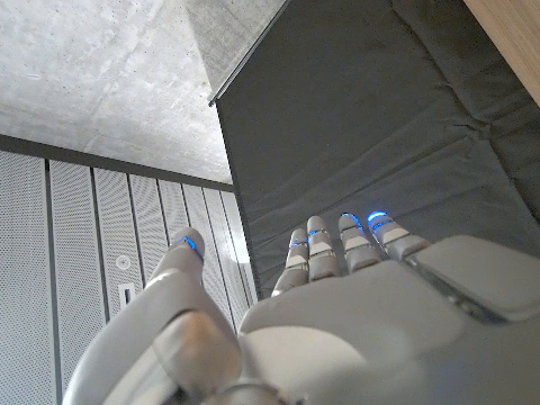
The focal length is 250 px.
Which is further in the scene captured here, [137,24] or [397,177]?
[137,24]

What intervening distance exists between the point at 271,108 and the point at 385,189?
53.8 cm

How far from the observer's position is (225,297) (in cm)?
169.1

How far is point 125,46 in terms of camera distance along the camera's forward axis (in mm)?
952

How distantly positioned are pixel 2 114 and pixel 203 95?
84.3cm

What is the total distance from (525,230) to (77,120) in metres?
1.618

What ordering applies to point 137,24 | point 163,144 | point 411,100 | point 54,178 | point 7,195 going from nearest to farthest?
point 411,100 → point 137,24 → point 7,195 → point 54,178 → point 163,144

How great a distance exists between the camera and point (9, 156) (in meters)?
1.075

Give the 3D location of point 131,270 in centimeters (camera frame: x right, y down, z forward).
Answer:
(-74.6, 33.5, 128.2)

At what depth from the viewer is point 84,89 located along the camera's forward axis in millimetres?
1041

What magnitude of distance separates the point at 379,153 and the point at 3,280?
55.23 inches

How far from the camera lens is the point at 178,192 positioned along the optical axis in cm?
174.3

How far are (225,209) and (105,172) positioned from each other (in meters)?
0.904

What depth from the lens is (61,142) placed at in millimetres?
1233

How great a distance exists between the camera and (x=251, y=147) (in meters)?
1.072

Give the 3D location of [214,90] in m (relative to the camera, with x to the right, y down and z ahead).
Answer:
(-0.285, -0.519, 1.274)

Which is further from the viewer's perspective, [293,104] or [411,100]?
[293,104]

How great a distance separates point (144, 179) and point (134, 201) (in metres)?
0.177

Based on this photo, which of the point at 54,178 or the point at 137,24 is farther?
the point at 54,178

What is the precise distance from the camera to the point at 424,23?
0.670 metres

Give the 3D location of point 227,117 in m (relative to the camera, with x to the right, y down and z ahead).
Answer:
(-0.206, -0.374, 1.208)

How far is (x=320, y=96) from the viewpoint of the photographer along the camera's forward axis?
2.859ft

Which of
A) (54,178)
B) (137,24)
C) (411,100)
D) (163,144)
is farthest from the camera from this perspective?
(163,144)
